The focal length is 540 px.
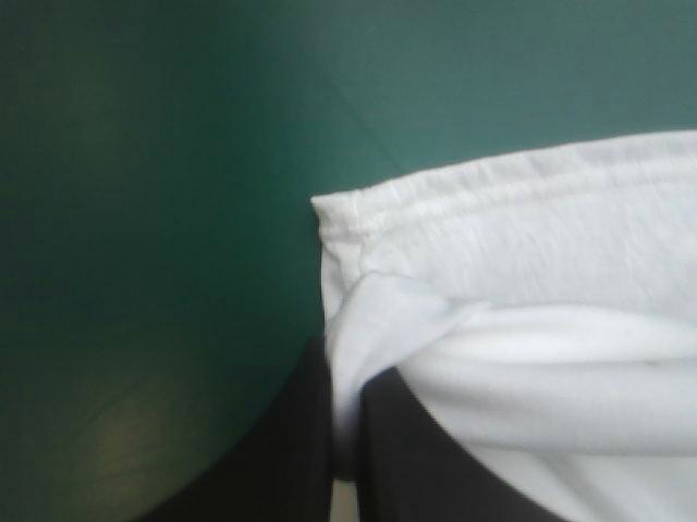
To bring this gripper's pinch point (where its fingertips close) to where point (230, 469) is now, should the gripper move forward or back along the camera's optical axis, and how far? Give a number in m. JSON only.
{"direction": "back", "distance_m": 0.050}

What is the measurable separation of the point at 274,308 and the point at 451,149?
0.316ft

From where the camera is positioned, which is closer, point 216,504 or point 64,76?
point 216,504

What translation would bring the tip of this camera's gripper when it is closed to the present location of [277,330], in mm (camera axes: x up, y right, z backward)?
(-6, -28, -90)

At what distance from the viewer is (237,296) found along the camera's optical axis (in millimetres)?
213

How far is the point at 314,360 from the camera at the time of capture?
0.10m

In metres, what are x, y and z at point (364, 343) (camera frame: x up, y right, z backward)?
(-0.022, 0.004, -0.110)

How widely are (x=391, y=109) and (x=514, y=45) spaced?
59 mm

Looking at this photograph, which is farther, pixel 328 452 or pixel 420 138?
pixel 420 138

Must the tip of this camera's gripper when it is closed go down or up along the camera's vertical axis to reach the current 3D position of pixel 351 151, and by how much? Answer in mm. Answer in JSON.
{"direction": "up", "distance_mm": 66}

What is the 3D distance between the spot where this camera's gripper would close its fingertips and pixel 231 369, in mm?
101

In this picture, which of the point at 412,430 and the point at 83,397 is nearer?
the point at 412,430

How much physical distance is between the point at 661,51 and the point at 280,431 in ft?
0.75

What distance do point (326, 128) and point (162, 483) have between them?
0.15 meters

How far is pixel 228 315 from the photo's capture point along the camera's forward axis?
0.21 meters

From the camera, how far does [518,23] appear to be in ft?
0.76

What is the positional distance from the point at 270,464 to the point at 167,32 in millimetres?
213

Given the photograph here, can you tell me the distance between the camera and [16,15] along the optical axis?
9.40 inches

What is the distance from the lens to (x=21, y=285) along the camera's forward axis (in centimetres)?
21.6

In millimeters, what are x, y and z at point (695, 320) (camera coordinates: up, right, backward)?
(-32, 129, -200)

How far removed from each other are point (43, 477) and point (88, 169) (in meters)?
0.12

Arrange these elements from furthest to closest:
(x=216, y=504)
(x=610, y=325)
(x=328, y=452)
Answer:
(x=610, y=325)
(x=328, y=452)
(x=216, y=504)

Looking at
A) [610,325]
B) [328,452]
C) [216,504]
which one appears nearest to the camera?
[216,504]

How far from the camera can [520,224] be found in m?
0.21

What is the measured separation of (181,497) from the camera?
6.3 centimetres

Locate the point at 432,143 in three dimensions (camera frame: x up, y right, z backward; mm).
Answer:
(38, 37, -222)

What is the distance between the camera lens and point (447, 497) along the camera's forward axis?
0.205 feet
